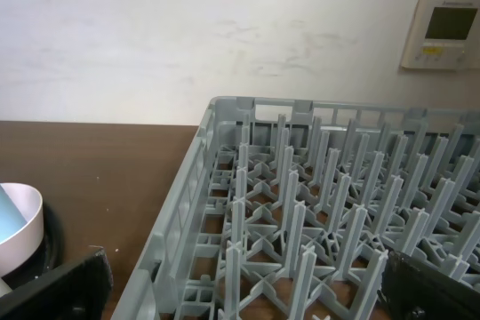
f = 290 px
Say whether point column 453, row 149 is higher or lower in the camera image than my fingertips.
In the camera image, point column 453, row 149 appears higher than the fingertips.
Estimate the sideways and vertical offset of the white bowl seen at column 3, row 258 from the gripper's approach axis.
Move the gripper 0.223m to the left and 0.119m down.
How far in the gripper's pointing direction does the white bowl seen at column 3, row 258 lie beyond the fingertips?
About 0.126m along the axis.
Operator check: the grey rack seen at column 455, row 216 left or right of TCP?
Right, I think.
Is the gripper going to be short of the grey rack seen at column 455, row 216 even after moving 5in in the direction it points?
yes
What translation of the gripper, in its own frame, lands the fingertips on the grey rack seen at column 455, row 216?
In the tool frame, the offset from the fingertips to the grey rack seen at column 455, row 216 is 0.260m to the right, 0.142m down and 0.225m forward.
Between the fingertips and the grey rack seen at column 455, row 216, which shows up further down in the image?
The fingertips are further down in the image.
